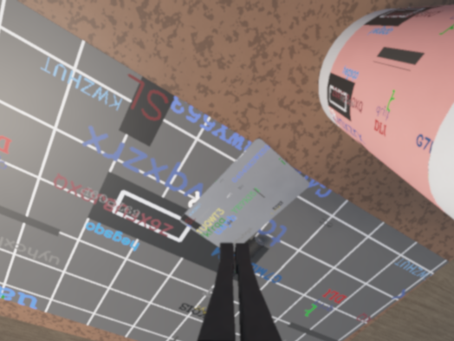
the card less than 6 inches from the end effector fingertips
yes
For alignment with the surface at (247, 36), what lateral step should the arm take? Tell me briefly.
Just about 0.2 inches right.
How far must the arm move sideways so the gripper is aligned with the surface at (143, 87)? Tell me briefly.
Just about 2.1 inches left.
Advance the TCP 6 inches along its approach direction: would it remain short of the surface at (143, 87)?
no
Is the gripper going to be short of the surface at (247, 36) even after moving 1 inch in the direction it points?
yes
